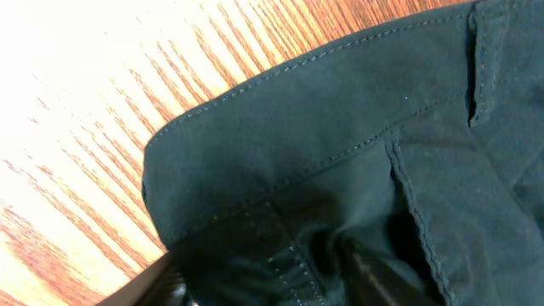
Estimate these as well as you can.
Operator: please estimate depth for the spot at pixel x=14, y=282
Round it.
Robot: It's roughly 12 cm from the lens.
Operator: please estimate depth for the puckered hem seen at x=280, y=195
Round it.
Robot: It's roughly 11 cm from the lens.
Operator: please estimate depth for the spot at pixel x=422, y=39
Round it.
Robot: It's roughly 12 cm from the lens.
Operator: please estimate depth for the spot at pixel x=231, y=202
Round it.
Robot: It's roughly 11 cm from the lens.
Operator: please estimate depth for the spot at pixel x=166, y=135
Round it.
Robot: It's roughly 10 cm from the lens.
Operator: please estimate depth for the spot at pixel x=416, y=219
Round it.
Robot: It's roughly 15 cm from the lens.
